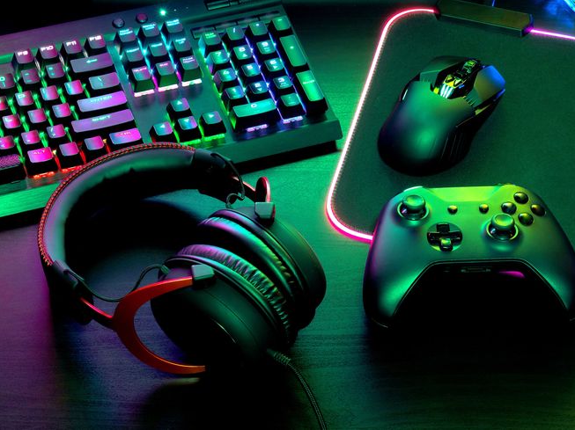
Can u tell how long the mechanical keyboard key at 104,123 is
I need it in inches. Digits only. 1.9
Depth check: which is nearer the camera, the mechanical keyboard key at 104,123 or the headset ear cup at 223,309? headset ear cup
Kindly provide the distance between the game controller at 468,245 and the gaming mouse at 439,114. I need it in inches. Digits only. 5.5
Tell me the distance from the camera to the game controller. I need it in inches. Digits only. 33.1
What's the span of the game controller along its longest direction in inches? Digits only. 5.7
I'm curious how wide the gaming headset is. I need it in inches. Digits only. 7.6
Which one is more in the foreground, the gaming headset or the headset headband? gaming headset
